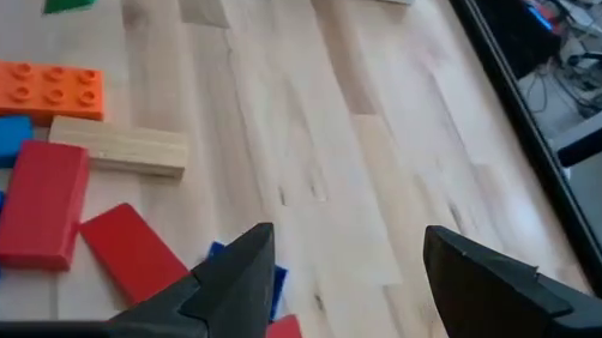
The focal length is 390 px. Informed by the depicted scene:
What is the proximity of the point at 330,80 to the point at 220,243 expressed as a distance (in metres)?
0.194

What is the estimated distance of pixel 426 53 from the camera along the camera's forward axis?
1.441ft

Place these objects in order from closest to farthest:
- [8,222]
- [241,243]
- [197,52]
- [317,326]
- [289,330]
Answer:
[241,243] < [8,222] < [289,330] < [317,326] < [197,52]

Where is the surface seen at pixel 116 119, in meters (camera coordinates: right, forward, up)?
(-0.120, 0.259, 0.032)

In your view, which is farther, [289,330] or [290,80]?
[290,80]

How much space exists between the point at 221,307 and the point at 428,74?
1.336 feet

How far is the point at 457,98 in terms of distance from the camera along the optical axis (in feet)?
1.394

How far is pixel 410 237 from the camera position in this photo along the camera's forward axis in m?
0.311

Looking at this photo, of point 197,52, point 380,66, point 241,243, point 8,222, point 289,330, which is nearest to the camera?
point 241,243

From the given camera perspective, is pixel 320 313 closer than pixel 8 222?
No

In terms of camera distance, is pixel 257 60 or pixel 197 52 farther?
pixel 257 60

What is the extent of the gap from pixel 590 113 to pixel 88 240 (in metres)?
3.067

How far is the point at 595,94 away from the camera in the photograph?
2.650 meters

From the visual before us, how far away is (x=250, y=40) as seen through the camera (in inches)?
13.31

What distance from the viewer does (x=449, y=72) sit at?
0.441 m

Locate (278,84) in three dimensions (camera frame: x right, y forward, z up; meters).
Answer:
(-0.018, 0.328, 0.071)

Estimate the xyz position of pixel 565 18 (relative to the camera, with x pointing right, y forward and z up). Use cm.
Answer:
(139.5, 198.9, 79.4)

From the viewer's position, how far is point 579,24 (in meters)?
2.651

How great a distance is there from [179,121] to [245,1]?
148mm

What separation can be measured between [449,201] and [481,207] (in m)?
0.040

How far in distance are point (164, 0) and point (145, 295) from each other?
0.237 meters

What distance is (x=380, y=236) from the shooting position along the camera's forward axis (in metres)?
0.299

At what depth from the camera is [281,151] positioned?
29.9 cm
